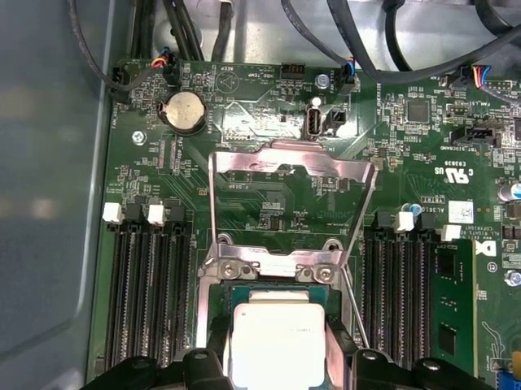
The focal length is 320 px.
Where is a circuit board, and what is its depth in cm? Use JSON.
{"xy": [454, 296], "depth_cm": 14.0}
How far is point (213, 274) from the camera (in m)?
0.158
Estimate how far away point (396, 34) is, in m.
0.190
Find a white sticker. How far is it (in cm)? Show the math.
Position in the image: (460, 210)
Edges: (448, 212), (473, 212)
Size in pixels = 473 - 448 = 25 px
True size ≈ 1.3 cm
Depth = focal length · true size / size in pixels = 320 · 1.3 / 25 = 16.6 cm
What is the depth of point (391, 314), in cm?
15.7
